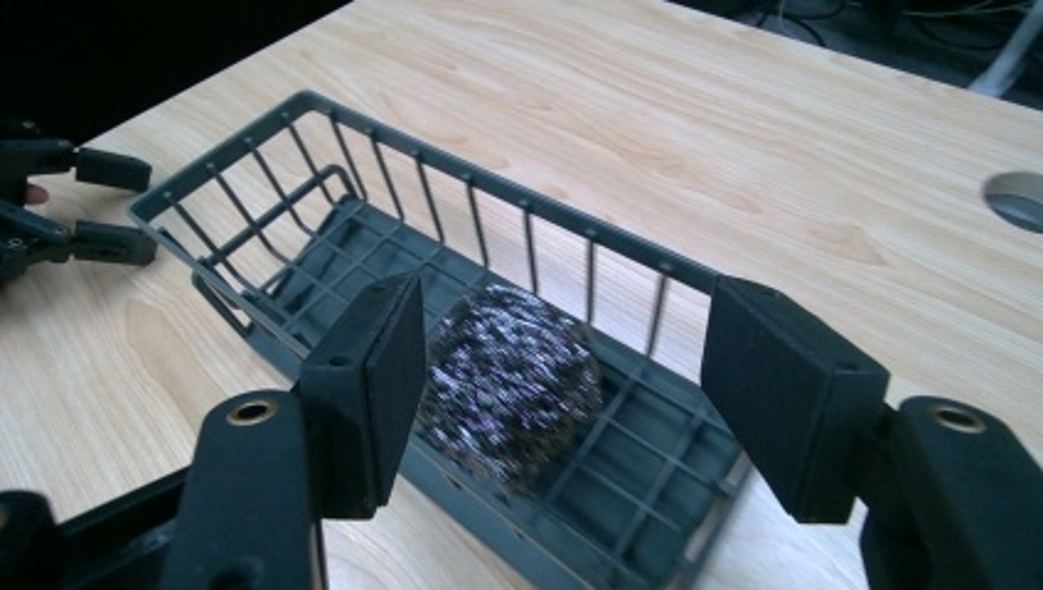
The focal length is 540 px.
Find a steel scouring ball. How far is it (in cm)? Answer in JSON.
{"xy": [515, 374], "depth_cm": 15.2}
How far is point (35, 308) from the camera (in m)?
0.320
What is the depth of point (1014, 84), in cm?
130.6
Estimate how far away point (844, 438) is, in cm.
7.1
